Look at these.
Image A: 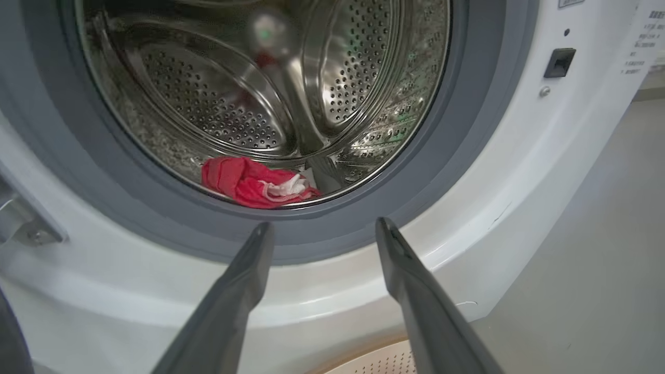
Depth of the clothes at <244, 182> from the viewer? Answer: It's 10.6 inches away.
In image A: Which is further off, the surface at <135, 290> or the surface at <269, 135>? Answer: My answer is the surface at <269, 135>.
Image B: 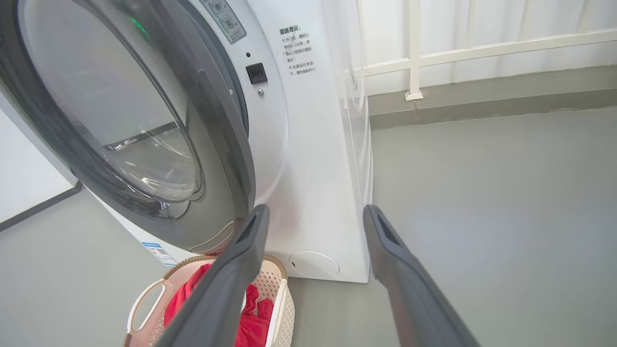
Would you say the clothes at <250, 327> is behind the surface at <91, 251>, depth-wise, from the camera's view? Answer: No.
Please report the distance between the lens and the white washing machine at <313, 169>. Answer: 12.7 inches.
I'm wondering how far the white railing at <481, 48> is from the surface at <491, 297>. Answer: Looks like 36.0 inches.
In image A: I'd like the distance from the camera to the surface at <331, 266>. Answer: 10.6 inches or so.
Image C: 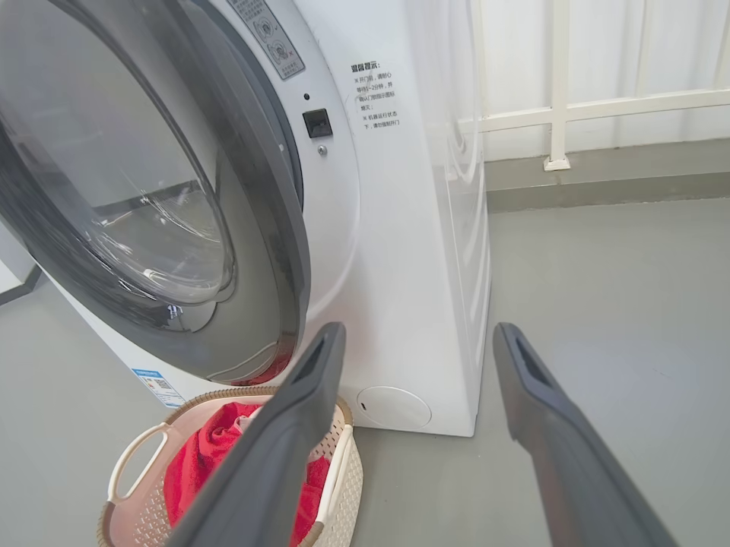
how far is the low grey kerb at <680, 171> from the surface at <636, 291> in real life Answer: roughly 17.8 inches
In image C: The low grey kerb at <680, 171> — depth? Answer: The camera is 33.2 inches from the low grey kerb at <680, 171>.
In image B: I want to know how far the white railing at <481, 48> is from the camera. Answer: It's about 34.5 inches away.
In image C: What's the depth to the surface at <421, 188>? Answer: I'd estimate 11.9 inches.
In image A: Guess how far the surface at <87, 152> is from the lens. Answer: About 5.6 inches.
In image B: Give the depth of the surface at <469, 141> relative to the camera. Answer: It's roughly 32.4 inches from the lens.
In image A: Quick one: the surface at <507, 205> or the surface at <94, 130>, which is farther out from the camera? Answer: The surface at <507, 205> is deeper.
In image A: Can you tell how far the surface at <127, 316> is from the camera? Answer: Maybe 8.1 inches.
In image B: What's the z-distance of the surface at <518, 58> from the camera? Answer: 37.1 inches or so.
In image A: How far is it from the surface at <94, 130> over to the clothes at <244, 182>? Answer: Straight line: 5.2 inches.
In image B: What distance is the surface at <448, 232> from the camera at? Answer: The depth is 21.6 inches.
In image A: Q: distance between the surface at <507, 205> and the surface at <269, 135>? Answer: Roughly 15.1 inches.
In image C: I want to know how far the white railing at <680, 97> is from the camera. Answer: Around 33.0 inches.
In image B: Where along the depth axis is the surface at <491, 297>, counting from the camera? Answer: The depth is 16.2 inches.
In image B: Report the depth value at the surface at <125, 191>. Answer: Around 16.4 inches.
